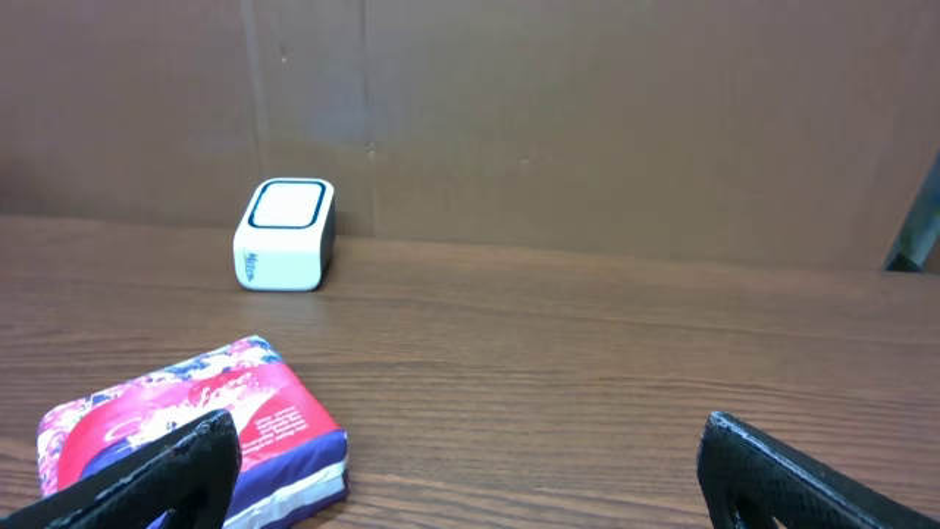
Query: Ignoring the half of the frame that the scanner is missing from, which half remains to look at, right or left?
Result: left
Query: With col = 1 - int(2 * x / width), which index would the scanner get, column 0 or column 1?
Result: column 1
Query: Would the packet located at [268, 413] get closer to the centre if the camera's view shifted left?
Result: yes
